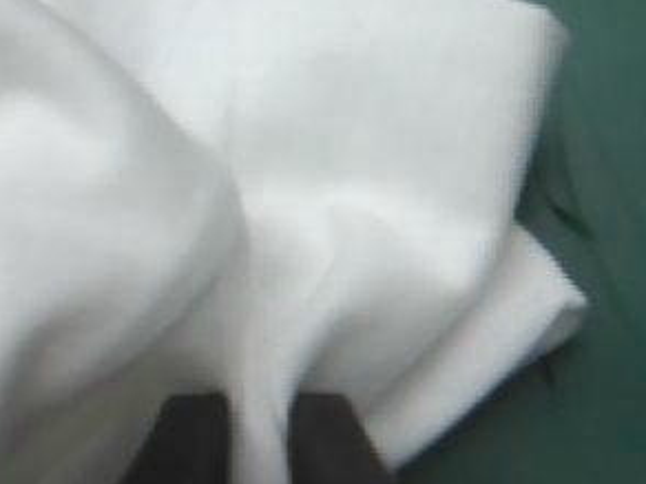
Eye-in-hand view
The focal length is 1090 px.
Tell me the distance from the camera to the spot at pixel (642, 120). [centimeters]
13.9 cm.
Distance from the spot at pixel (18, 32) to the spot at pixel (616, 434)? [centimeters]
8.3 cm.
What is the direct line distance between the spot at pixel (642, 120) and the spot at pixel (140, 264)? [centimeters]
6.6 cm.
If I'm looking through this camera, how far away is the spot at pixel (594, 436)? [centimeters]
12.7 cm.
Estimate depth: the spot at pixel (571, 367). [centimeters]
13.0 cm.
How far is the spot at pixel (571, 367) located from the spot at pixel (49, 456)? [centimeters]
6.0 cm.
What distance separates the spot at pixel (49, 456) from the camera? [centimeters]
12.0 cm.
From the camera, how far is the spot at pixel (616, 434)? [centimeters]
12.7 cm.
